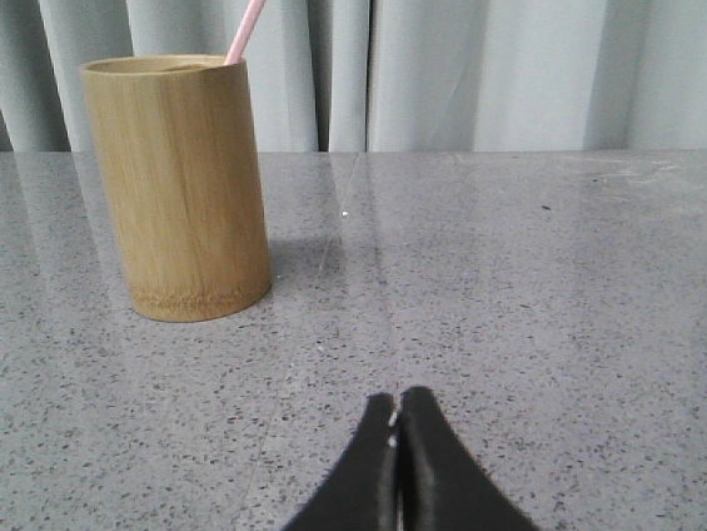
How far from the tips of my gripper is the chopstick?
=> 26.1 centimeters
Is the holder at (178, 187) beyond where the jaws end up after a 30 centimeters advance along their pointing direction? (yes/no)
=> No
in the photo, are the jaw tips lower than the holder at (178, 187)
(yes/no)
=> Yes
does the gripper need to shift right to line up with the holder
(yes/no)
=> No
